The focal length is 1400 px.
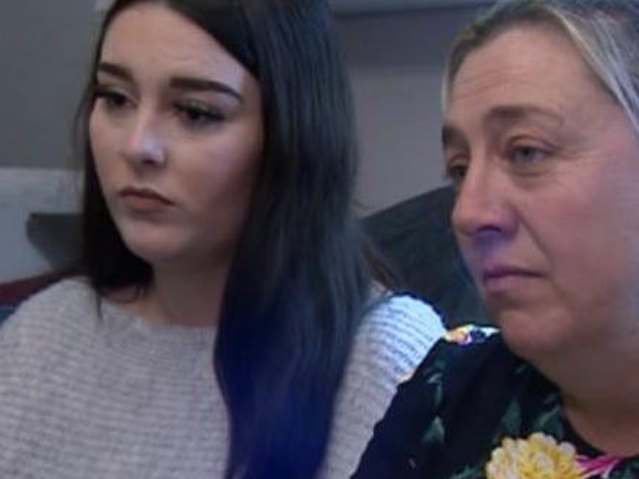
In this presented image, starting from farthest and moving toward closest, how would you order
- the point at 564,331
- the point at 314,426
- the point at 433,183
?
the point at 433,183, the point at 314,426, the point at 564,331

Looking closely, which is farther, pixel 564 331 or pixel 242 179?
pixel 242 179

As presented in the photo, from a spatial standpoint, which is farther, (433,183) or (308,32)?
(433,183)

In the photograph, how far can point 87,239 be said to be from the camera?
139 cm

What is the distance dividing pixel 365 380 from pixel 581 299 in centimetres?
34

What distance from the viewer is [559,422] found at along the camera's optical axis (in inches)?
39.0

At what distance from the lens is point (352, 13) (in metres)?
2.56

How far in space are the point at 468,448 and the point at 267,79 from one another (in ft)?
1.26

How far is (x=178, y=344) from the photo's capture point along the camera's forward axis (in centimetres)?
128

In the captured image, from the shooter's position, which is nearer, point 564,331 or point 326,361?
point 564,331

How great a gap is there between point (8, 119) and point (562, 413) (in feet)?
9.44

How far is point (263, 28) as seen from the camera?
123 cm

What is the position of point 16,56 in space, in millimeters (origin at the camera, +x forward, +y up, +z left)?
(3602, 461, 763)

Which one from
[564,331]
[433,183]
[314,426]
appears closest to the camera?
[564,331]

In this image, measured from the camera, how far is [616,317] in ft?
2.98

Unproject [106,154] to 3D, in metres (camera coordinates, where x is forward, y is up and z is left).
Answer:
(1.23, 0.07, 0.18)

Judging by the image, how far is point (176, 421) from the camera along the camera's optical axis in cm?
124

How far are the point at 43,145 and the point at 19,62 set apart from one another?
237 mm

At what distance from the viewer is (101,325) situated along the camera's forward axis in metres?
1.33

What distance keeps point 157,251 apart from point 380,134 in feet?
4.48

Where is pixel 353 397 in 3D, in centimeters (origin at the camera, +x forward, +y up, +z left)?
(120, -14, -3)

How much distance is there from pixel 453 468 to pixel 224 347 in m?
0.28

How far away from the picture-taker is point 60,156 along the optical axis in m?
3.45
